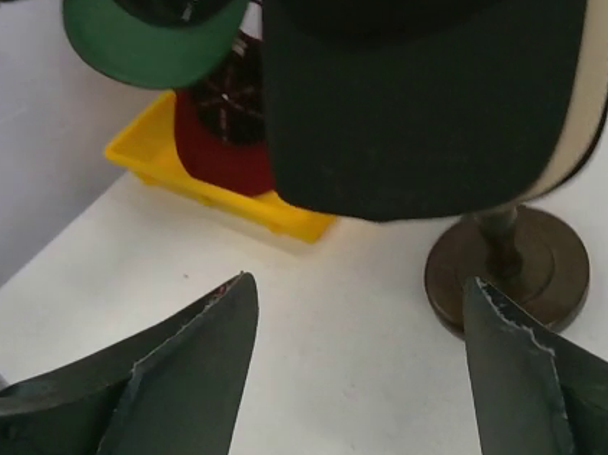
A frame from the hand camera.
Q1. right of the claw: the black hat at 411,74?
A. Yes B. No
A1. A. Yes

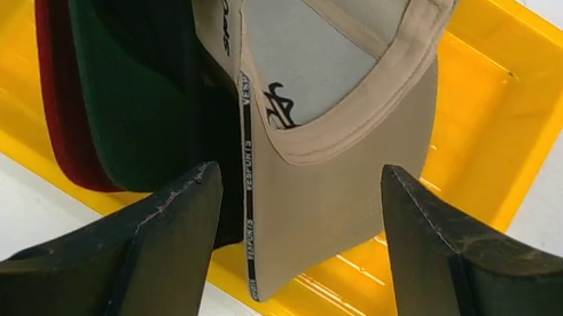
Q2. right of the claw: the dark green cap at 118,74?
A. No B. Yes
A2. A. No

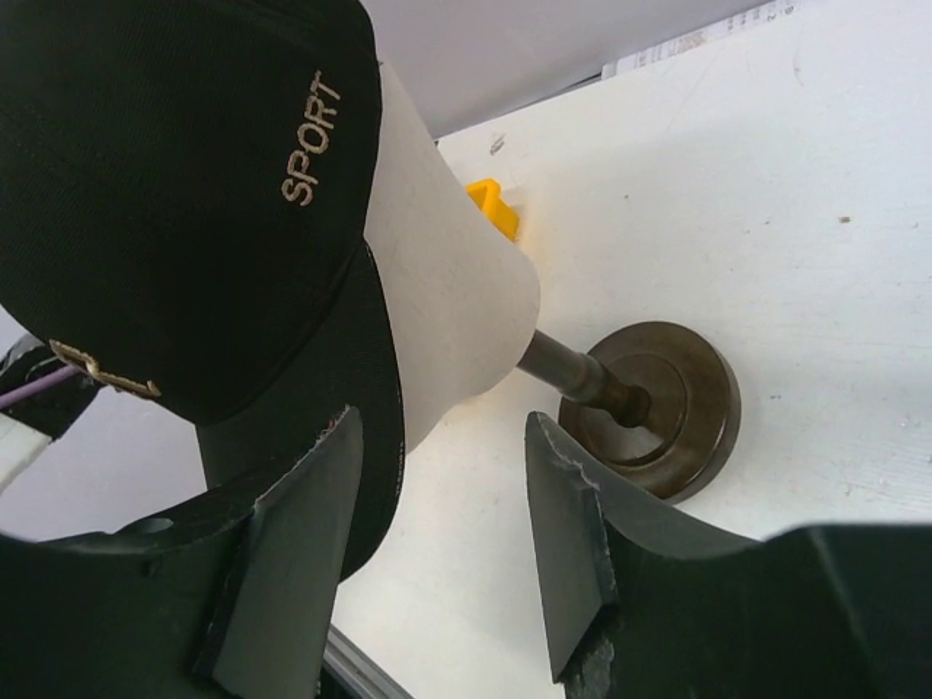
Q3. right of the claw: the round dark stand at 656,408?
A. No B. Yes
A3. B. Yes

